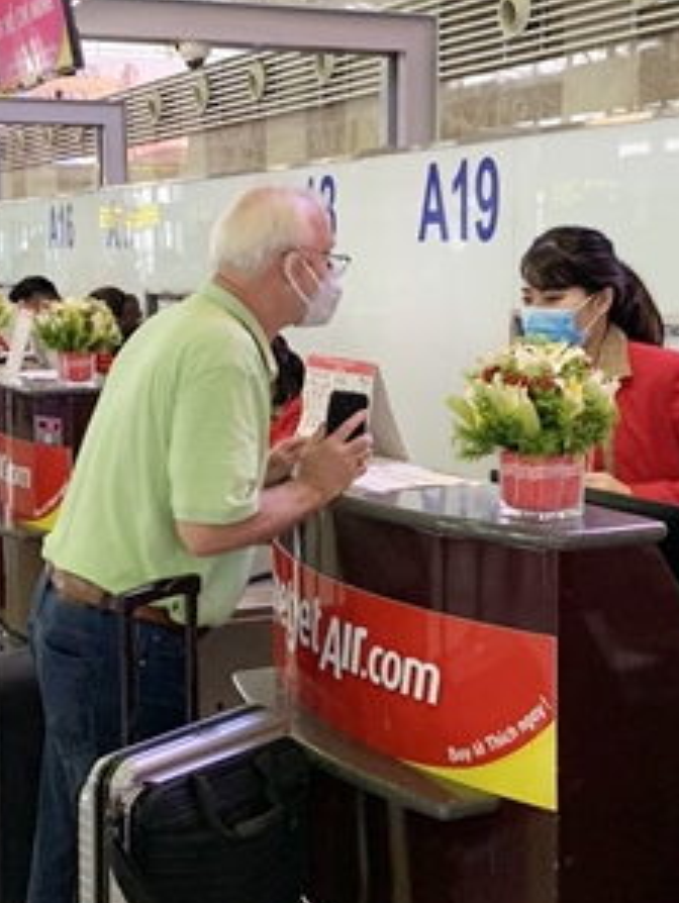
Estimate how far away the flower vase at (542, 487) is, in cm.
237.1
